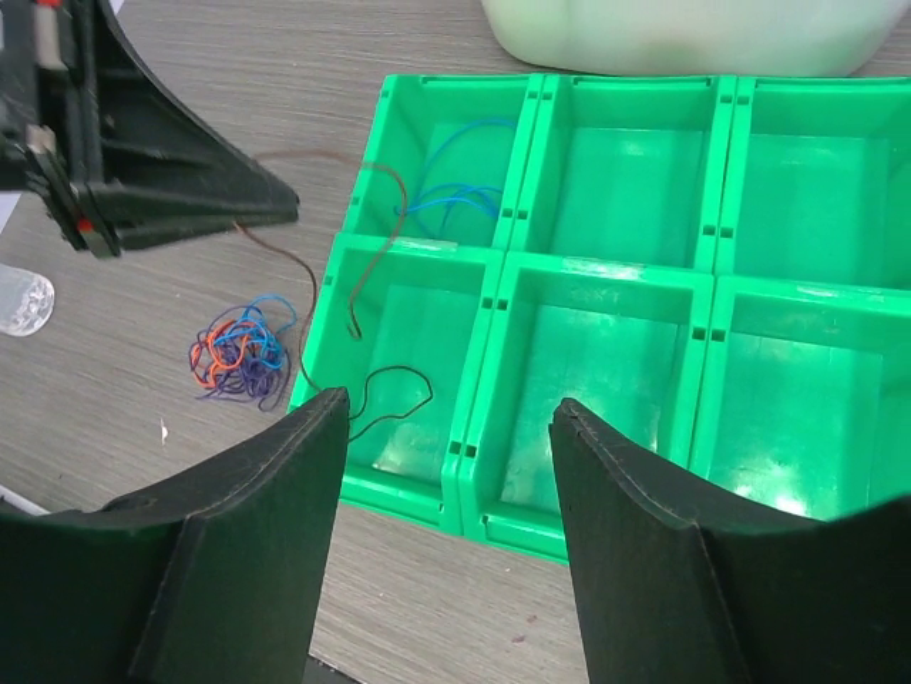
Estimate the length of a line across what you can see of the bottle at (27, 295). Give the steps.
Actual size ≈ 6.3 cm
Endpoints: (27, 271), (27, 335)
Size in pixels = 335 − 271 = 64 px
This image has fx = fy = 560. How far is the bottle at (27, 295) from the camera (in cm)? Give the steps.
Depth = focal length × actual size ÷ size in pixels = 560 × 6.3 ÷ 64 = 55.1 cm
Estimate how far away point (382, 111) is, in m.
0.409
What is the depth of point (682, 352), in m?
0.311
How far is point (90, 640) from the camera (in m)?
0.052
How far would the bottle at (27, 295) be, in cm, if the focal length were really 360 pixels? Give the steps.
Depth = focal length × actual size ÷ size in pixels = 360 × 6.3 ÷ 64 = 35.4 cm
